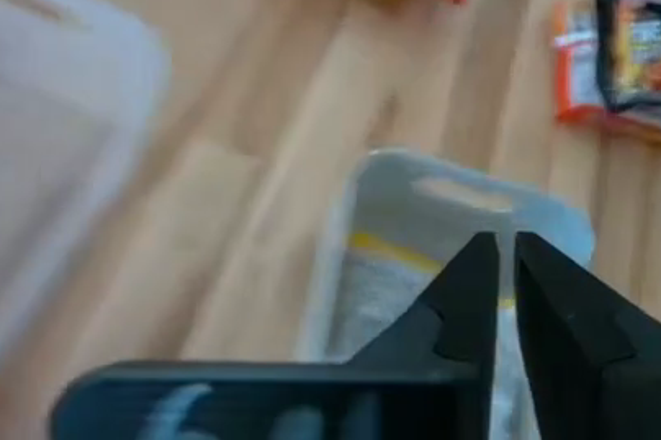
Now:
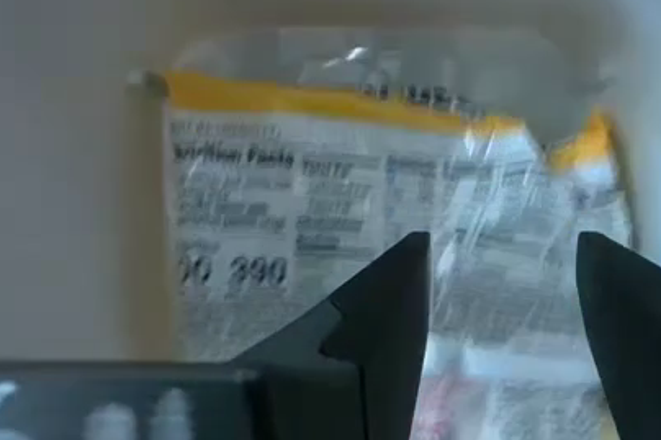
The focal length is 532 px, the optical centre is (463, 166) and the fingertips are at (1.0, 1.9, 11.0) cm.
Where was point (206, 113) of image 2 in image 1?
[363, 248]
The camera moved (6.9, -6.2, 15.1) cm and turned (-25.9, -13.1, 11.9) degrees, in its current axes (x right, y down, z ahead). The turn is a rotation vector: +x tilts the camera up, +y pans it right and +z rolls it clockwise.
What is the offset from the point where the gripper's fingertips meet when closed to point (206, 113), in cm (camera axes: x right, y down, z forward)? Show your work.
In image 1: (363, 248)
Lens distortion: small
With the camera's turn undone = (363, 248) rotated by (25.9, 13.1, -11.9) degrees = (479, 10)
Disparity in x = 479 - 206 = 273 px
Pixels from centre = 479 - 463 = 16 px
Depth = (focal length · move right - pixels from centre · move ahead) / disparity = (532 · 6.9 - 16 · 15.1) / 273 = (3670.8 - 241.6) / 273 = 3429.2 / 273 = 12.6 cm
Right of the camera = (x - centre x) · depth / focal length = (206 - 463) · 12.6 / 532 = -6.1 cm
Down from the camera = (y - centre y) · depth / focal length = (113 - 166) · 12.6 / 532 = -1.3 cm
From the fingertips = (right, down, depth) - fingertips = (-6.1, -1.3, 12.6) - (1.0, 1.9, 11.0) = (-7.1, -3.2, 1.6) cm
Would closing now pinch that exact spot? no
